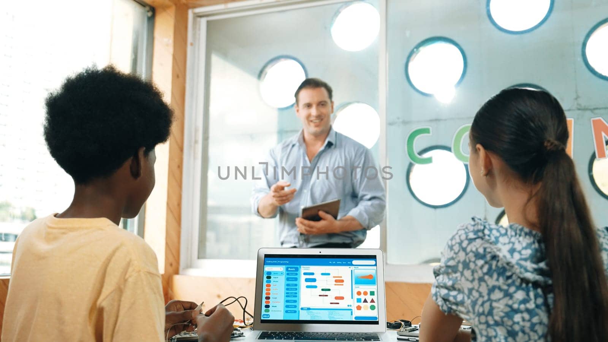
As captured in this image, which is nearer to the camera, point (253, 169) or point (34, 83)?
point (34, 83)

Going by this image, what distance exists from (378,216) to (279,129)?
961 mm

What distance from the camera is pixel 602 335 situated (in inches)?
37.1

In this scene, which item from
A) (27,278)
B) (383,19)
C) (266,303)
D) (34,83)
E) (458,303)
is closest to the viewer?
(27,278)

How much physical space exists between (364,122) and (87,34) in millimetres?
1833

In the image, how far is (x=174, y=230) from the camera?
138 inches

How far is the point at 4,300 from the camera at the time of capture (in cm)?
232

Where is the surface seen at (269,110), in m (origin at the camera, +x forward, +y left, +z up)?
(3.46, 0.24, 0.42)

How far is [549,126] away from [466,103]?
6.72 ft

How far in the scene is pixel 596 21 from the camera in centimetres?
281

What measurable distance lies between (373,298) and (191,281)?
6.02ft

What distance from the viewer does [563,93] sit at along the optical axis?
282 cm

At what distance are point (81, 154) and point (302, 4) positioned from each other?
2.83 metres

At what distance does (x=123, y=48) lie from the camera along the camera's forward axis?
11.2ft

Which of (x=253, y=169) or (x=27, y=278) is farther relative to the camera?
(x=253, y=169)

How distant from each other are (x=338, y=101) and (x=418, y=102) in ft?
1.71

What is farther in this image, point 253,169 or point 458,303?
point 253,169

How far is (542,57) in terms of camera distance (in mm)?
2885

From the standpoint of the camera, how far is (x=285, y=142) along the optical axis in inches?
130

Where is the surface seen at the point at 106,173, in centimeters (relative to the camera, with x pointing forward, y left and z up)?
(95, 38, 0)

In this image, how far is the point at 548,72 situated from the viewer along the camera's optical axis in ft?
9.39

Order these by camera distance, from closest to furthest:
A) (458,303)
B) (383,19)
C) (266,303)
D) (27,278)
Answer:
1. (27,278)
2. (458,303)
3. (266,303)
4. (383,19)

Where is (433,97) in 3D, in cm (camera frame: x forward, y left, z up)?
(307, -80, 45)
